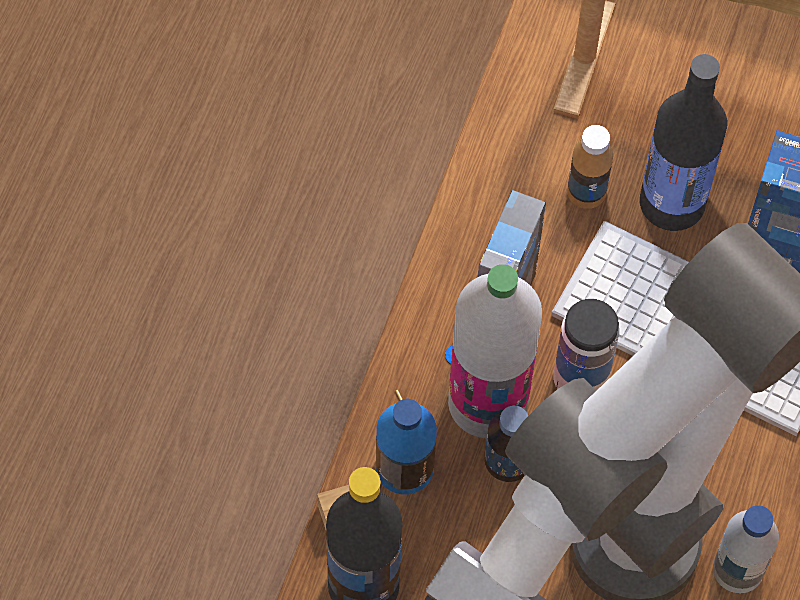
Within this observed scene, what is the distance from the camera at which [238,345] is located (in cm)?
367.5

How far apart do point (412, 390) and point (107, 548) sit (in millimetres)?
881

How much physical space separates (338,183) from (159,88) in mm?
316

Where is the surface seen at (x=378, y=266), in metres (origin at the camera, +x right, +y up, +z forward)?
(-0.031, 0.049, 3.733)

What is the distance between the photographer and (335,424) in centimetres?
362.5

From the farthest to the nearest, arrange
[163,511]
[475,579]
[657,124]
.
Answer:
[163,511] > [657,124] > [475,579]

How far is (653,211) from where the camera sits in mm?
2874

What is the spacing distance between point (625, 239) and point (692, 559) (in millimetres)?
390

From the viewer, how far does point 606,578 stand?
8.789ft

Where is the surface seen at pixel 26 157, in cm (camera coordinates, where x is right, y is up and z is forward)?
(-55.6, 21.2, 380.1)

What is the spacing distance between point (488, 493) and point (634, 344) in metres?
0.237

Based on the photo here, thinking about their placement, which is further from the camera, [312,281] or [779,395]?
[312,281]

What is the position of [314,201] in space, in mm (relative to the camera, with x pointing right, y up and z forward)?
(-127, 146, 3777)

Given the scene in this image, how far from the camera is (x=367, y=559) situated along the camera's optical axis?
252.4 centimetres

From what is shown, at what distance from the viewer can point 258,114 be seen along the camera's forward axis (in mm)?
3839

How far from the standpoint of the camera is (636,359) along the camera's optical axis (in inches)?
92.92

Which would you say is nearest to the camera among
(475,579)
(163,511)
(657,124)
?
(475,579)

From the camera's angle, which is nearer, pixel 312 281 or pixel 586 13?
pixel 586 13

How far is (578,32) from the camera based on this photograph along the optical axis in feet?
9.599

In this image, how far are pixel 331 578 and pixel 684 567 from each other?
37.4 centimetres

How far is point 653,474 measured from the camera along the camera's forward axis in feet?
7.928

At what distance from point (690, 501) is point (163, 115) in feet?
4.974
